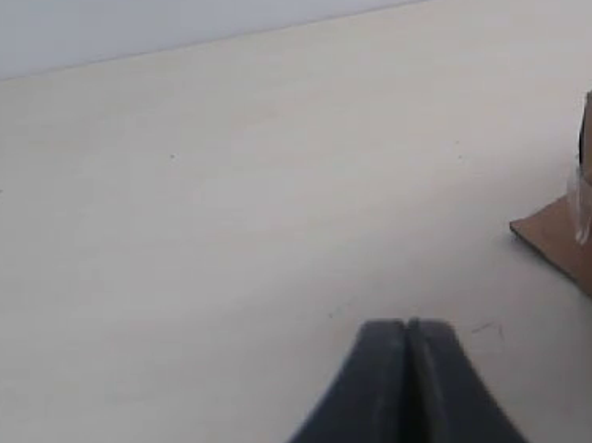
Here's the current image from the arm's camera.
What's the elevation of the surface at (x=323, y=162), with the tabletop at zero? Approximately 0.0 centimeters.
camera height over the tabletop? Approximately 26.5 centimeters.
